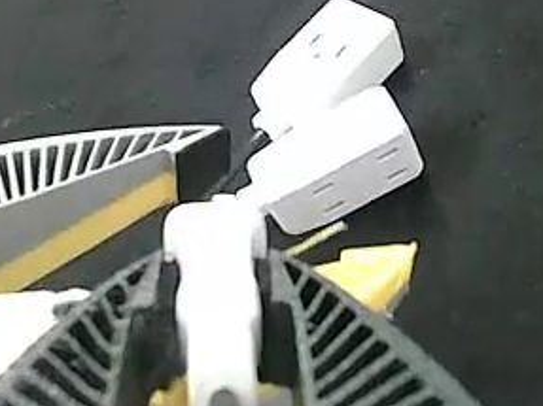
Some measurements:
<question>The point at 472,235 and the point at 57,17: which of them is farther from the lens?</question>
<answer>the point at 57,17</answer>
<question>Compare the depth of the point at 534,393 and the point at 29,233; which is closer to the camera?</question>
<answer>the point at 29,233</answer>
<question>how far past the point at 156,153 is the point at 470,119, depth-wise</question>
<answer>3.1 inches</answer>
